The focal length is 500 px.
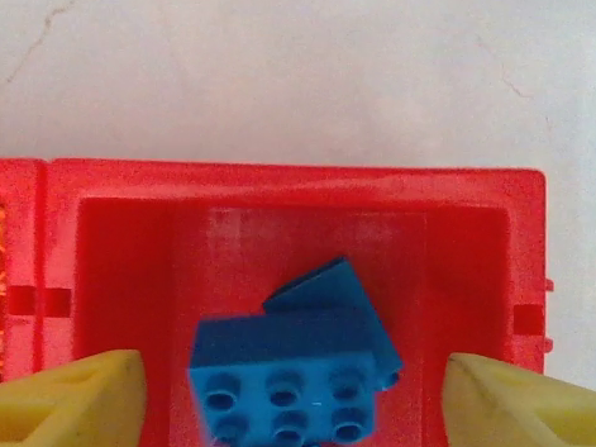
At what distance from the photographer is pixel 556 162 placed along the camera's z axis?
0.192m

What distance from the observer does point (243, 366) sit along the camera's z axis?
0.127 metres

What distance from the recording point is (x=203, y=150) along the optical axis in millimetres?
195

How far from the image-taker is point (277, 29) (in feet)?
0.634

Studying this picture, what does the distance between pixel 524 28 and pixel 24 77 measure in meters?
0.201

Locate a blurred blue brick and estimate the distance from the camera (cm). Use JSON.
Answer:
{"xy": [291, 381], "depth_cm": 12.7}

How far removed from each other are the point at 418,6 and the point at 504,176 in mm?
106

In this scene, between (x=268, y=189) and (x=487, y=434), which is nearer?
(x=487, y=434)

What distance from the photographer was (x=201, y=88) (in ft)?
0.639

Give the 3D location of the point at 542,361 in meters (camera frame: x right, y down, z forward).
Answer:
(0.057, 0.032, 0.117)

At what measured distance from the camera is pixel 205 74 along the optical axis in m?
0.194

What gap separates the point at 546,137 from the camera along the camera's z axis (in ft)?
0.629

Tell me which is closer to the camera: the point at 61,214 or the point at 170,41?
the point at 61,214

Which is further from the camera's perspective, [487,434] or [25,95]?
[25,95]

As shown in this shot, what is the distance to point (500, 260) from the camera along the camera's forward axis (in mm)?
119

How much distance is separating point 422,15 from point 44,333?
17.0 cm

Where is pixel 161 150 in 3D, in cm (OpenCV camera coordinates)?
(-5.4, -2.9, 19.6)

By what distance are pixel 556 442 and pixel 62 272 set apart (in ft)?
0.344
